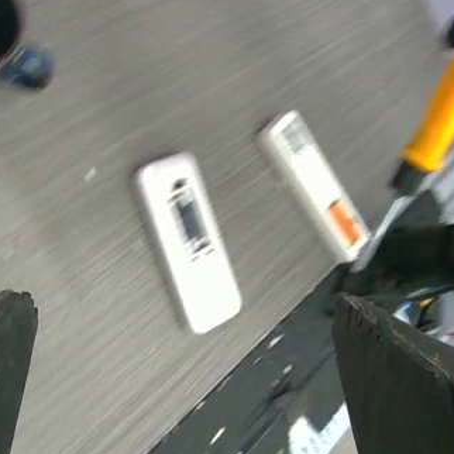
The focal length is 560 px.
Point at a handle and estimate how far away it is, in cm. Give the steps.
Position in the image: (27, 71)
Opposite edges: (8, 61), (52, 74)
Size in the image = √((52 - 8)² + (74 - 61)²) = 46 px
Actual size ≈ 2.5 cm
Distance from the camera = focal length · actual size / size in the image = 560 · 2.5 / 46 = 30.4 cm
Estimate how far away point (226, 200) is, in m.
0.458
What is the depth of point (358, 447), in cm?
12.7
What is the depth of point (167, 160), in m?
0.412
